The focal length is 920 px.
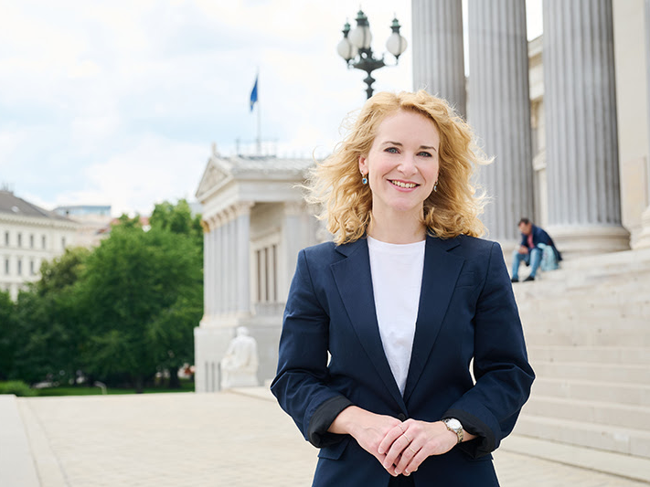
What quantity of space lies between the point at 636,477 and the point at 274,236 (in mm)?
54704

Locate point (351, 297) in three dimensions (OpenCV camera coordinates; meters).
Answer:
(0.08, 0.17, 2.87)

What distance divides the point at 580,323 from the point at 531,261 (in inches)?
117

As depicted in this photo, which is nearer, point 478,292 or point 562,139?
point 478,292

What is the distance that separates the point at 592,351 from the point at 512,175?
735cm

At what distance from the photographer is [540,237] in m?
16.7

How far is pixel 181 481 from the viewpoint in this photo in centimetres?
972

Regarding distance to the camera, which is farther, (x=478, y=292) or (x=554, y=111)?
(x=554, y=111)

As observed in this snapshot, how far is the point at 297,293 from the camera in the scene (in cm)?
296

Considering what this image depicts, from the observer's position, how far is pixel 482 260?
9.56 ft

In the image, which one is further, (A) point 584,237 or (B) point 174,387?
(B) point 174,387

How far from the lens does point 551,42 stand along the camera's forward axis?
17551 mm

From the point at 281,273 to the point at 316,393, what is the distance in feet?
191

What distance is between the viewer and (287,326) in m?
2.93

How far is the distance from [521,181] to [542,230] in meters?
3.02

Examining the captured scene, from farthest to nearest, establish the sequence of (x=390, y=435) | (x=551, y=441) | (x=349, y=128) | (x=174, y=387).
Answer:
(x=174, y=387) → (x=551, y=441) → (x=349, y=128) → (x=390, y=435)

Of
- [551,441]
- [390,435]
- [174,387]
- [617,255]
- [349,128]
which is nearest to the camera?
[390,435]

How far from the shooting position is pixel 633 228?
2512 centimetres

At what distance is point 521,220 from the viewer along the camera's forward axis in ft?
55.2

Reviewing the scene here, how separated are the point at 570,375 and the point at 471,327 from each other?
33.5 ft

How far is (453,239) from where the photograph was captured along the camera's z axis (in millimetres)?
3003

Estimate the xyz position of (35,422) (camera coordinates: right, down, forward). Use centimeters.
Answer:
(-541, 335, 1732)

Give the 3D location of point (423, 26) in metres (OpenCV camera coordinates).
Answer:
(2.26, -4.99, 21.19)
